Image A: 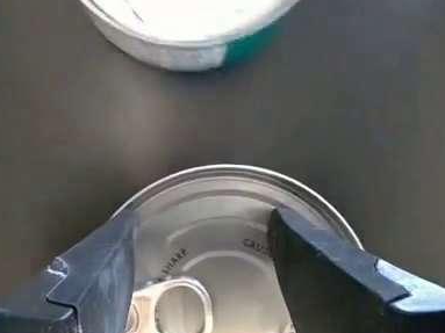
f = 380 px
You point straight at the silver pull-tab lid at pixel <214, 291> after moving 1 mm right and 20 mm down.
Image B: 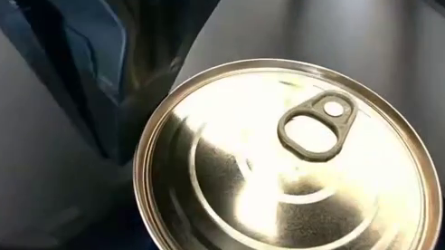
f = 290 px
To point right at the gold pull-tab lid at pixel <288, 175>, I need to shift 1 mm right and 13 mm up.
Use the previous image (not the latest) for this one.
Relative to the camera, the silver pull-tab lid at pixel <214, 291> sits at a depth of 116 mm.
